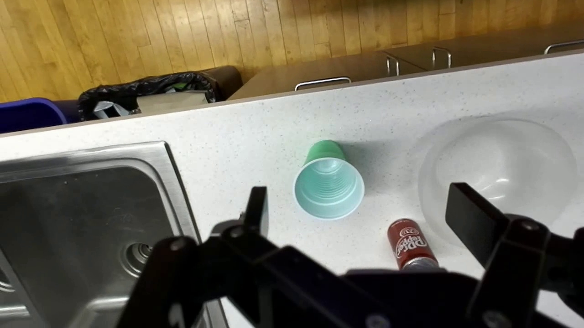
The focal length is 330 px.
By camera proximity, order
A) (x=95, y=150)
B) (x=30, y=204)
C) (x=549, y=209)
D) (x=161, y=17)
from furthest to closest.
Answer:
1. (x=161, y=17)
2. (x=30, y=204)
3. (x=95, y=150)
4. (x=549, y=209)

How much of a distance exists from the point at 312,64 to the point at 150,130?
77.9 cm

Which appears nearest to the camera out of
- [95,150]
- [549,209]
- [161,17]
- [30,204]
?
[549,209]

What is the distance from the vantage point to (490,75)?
477 mm

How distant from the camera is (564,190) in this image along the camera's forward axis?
18.19 inches

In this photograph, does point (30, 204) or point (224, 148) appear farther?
point (30, 204)

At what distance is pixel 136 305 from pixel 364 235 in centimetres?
54.2

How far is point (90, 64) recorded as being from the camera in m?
1.36

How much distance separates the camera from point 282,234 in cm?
59.9

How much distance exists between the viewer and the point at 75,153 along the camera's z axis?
0.56 metres

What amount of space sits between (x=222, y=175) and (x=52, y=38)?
4.123 feet

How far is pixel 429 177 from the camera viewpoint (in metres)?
0.49

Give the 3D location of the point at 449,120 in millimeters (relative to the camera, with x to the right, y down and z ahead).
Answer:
(234, -61, 504)

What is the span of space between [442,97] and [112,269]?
0.83 metres

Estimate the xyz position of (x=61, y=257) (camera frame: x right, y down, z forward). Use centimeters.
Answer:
(-55.8, 23.3, 79.7)

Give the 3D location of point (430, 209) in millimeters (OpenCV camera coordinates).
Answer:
(195, 71, 479)

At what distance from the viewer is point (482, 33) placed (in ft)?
4.08

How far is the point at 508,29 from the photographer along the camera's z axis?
1236 mm

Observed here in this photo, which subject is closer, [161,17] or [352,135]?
[352,135]

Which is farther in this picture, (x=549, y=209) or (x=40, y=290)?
(x=40, y=290)

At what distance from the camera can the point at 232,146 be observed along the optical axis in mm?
540

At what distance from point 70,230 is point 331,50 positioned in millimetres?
1029

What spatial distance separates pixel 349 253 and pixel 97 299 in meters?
0.67
